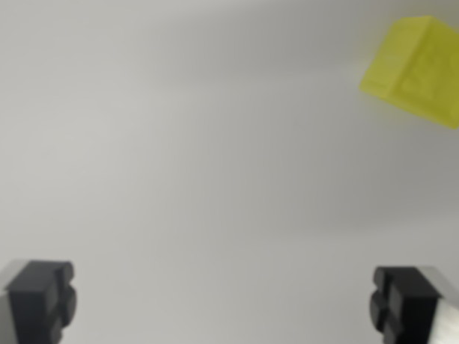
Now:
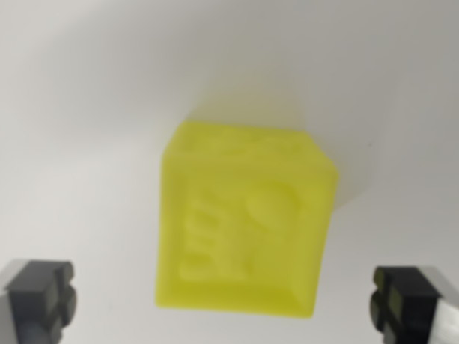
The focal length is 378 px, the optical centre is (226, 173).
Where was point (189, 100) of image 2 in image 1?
[400, 6]
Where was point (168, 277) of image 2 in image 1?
[396, 78]
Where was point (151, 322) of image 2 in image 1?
[313, 138]
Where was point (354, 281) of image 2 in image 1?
[438, 151]
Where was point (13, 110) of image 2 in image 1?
out of view
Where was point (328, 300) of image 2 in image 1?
[419, 158]
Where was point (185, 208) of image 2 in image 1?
[423, 43]
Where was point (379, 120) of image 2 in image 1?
out of view
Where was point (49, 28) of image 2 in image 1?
out of view
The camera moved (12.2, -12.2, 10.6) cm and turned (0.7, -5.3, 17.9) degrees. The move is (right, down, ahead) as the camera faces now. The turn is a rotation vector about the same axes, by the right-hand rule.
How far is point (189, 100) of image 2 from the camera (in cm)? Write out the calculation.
Match in image 1: (400, 6)
Lens distortion: small
With the camera's turn undone = (400, 6) rotated by (-0.7, 5.3, -17.9) degrees = (380, -48)
Parallax in x = 380 - 189 = 191 px
Pixels from centre = 380 - 226 = 154 px
Depth = (focal length * move right - pixels from centre * move ahead) / parallax = (378 * 12.2 - 154 * 10.6) / 191 = (4611.6 - 1632.4) / 191 = 2979.2 / 191 = 15.6 cm
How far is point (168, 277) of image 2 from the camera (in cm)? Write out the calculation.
Match in image 1: (396, 78)
Lens distortion: small
With the camera's turn undone = (396, 78) rotated by (-0.7, 5.3, -17.9) degrees = (400, 24)
Parallax in y = 24 - 277 = -253 px
Pixels from centre = 24 - 173 = -149 px
Depth = (focal length * move down - pixels from centre * move ahead) / parallax = (378 * (-12.2) - (-149) * 10.6) / (-253) = (-4611.6 - (-1579.4)) / (-253) = -3032.2 / (-253) = 12.0 cm
